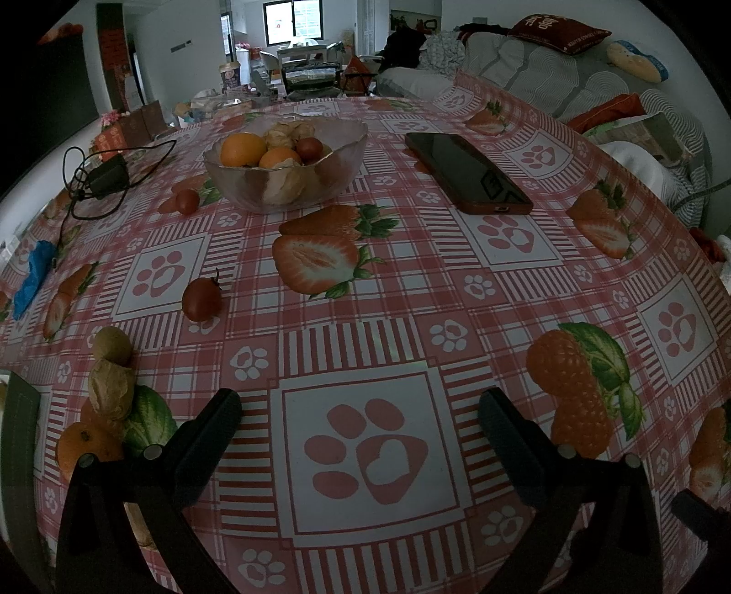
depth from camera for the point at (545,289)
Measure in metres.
Roughly 0.149 metres from the viewpoint.
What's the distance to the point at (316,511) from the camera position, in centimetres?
The camera is 8.5 centimetres from the point at (316,511).
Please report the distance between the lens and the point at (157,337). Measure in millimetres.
The point at (157,337) sits about 130 millimetres away.
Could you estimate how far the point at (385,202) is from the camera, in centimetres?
19.6 centimetres or so.
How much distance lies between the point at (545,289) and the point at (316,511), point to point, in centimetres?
Estimated: 17.2 centimetres.
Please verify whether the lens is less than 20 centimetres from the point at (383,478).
yes
